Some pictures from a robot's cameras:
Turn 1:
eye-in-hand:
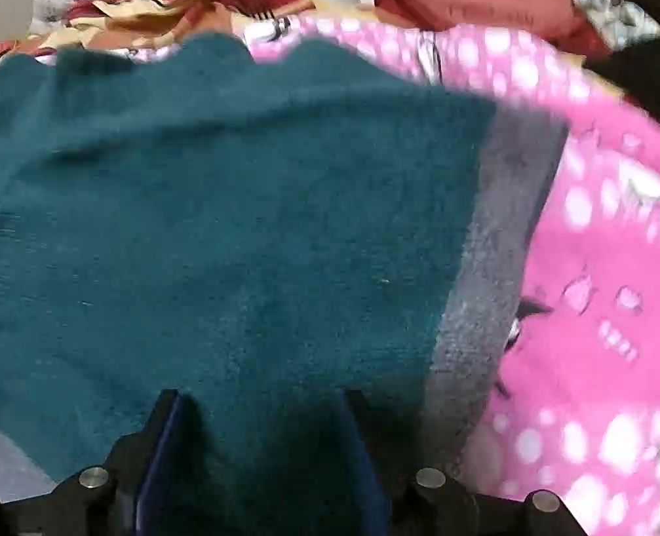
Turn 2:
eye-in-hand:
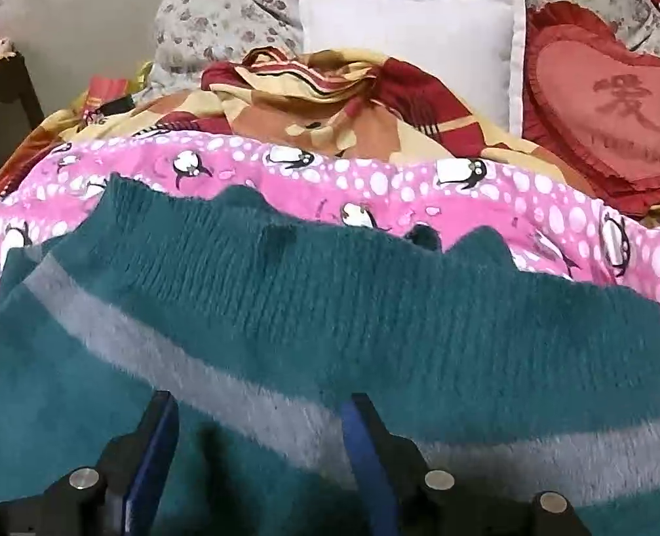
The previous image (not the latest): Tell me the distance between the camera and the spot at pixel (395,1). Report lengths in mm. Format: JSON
{"answer_mm": 562}
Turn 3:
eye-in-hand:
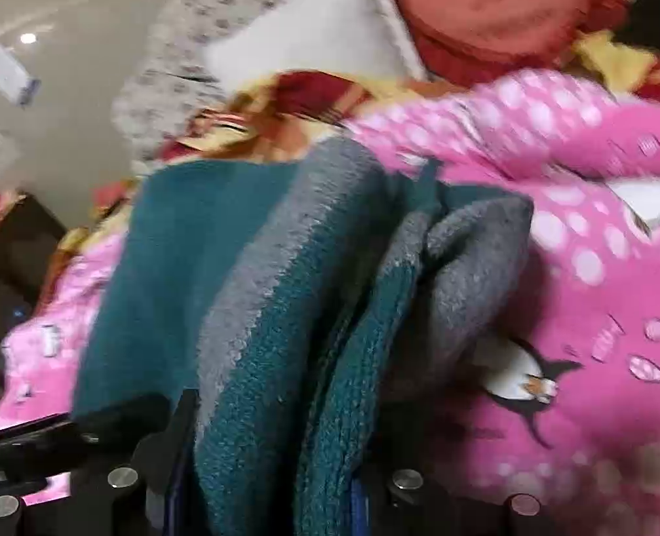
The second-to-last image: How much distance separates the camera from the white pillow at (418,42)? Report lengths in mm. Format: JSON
{"answer_mm": 569}
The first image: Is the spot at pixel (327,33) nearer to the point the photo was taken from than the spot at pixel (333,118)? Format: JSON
{"answer": false}
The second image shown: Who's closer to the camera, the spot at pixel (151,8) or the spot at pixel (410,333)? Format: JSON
{"answer": "spot at pixel (410,333)"}
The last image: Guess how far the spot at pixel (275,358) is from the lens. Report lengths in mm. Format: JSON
{"answer_mm": 91}
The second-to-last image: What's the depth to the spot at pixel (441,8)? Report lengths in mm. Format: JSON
{"answer_mm": 562}
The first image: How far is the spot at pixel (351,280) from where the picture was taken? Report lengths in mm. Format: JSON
{"answer_mm": 113}
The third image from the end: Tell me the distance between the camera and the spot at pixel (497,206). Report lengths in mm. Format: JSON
{"answer_mm": 115}
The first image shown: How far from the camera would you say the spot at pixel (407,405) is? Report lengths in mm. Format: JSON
{"answer_mm": 107}
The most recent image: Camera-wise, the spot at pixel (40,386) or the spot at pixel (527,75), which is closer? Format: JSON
{"answer": "spot at pixel (527,75)"}
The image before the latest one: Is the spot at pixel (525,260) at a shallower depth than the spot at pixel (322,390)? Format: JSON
{"answer": false}
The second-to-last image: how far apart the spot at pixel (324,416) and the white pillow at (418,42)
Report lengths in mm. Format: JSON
{"answer_mm": 618}
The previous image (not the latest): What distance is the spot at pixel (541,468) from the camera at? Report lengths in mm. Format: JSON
{"answer_mm": 109}
